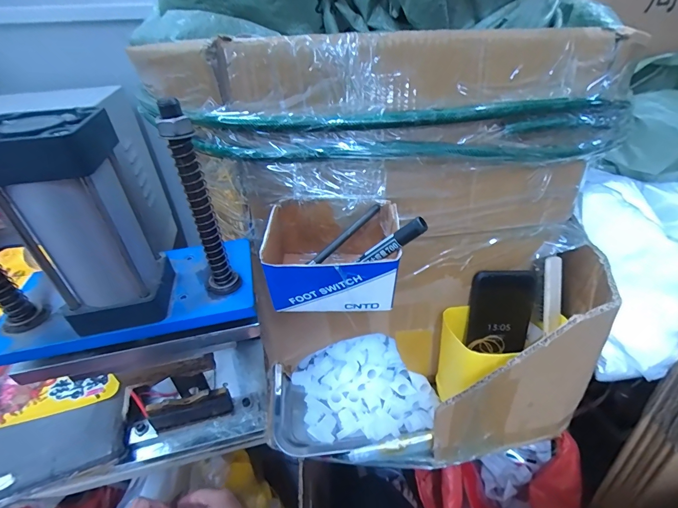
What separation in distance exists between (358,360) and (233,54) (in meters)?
0.40

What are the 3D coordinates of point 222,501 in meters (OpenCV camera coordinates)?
(-0.150, 0.319, 0.435)

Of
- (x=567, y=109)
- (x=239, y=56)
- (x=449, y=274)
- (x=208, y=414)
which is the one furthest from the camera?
(x=208, y=414)

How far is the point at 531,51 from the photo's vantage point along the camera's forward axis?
32.5cm

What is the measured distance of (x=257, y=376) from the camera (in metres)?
0.52

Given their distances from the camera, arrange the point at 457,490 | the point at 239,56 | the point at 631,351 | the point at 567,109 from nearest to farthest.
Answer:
the point at 239,56, the point at 567,109, the point at 631,351, the point at 457,490

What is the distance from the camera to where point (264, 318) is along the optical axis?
1.567 ft

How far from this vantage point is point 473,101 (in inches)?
12.98

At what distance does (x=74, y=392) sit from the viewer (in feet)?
1.55

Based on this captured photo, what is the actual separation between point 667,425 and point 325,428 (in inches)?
21.23

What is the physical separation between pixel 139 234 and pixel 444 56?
32.7 cm

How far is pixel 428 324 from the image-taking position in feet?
1.47

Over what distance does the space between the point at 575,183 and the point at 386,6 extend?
0.31 metres

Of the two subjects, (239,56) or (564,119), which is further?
(564,119)

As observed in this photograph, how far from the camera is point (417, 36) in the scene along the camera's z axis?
1.012ft

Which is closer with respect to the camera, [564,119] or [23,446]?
[564,119]

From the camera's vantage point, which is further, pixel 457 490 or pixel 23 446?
pixel 457 490

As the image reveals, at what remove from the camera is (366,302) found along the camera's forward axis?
328 millimetres

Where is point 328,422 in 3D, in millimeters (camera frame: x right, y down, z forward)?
(-13, 224, 450)

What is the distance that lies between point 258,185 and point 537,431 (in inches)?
17.10

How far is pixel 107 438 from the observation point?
42.2 cm

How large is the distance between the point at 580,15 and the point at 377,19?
0.26 metres

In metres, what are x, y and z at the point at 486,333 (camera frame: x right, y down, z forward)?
(0.194, 0.104, 0.443)
